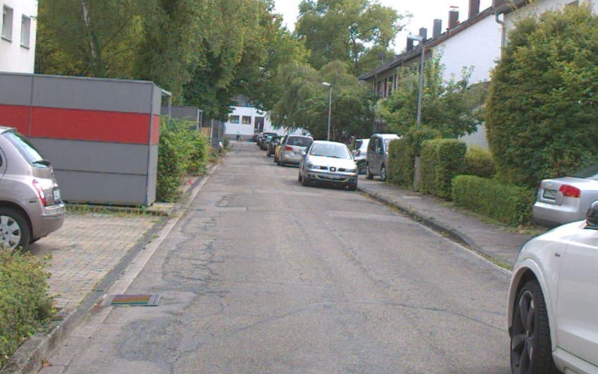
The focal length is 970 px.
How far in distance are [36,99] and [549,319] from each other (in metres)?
13.7

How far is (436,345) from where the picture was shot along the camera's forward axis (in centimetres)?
728

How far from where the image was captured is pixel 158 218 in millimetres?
16506

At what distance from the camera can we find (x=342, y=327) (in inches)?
307

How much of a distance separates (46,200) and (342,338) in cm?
530

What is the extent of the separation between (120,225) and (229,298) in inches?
267

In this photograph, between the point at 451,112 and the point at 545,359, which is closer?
the point at 545,359

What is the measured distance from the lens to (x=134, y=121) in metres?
17.9

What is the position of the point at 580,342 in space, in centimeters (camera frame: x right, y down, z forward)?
(156, 82, 547)

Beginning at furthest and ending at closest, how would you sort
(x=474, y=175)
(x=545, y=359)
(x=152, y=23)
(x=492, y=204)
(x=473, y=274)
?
(x=152, y=23) → (x=474, y=175) → (x=492, y=204) → (x=473, y=274) → (x=545, y=359)

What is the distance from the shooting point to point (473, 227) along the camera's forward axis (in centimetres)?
1757

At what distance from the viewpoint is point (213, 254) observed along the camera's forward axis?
40.4ft

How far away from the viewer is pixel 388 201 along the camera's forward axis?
25.1m

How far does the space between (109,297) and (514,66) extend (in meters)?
12.8

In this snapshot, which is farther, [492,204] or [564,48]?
[492,204]

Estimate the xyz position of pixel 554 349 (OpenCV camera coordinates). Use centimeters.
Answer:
(152, 92, 587)

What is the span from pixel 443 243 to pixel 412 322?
24.2 ft

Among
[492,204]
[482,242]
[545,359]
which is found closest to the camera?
[545,359]

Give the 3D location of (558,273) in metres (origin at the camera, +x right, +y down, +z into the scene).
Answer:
(1.53, 0.48, 5.79)

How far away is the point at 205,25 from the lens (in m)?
32.2

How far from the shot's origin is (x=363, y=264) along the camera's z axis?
11.8m

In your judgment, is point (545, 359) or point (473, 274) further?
point (473, 274)

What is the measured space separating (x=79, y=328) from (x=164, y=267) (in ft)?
11.5
